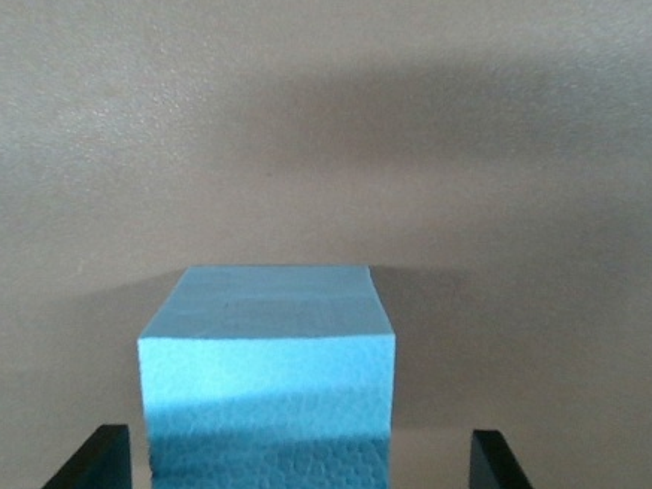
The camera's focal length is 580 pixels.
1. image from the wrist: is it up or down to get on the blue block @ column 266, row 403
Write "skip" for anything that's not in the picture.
up
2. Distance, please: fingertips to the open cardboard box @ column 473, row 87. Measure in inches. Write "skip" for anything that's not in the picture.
skip
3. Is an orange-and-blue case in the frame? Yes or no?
no
